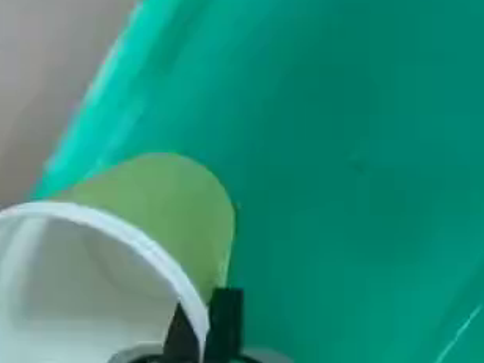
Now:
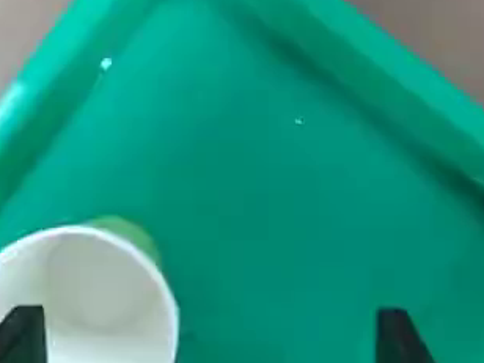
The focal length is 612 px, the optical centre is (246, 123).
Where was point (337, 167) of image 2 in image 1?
out of view
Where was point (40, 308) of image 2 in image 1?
on the gripper
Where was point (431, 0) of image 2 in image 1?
out of view
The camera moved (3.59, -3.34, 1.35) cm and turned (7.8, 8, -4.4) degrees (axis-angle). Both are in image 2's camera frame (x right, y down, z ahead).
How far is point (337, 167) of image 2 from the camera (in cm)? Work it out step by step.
Match in image 1: out of view, so can't triangulate
Depth by eye: about 31.5 cm
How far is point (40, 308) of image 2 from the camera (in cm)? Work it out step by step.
Match in image 1: it moves with the camera, so can't triangulate
Depth by eye: about 14.1 cm
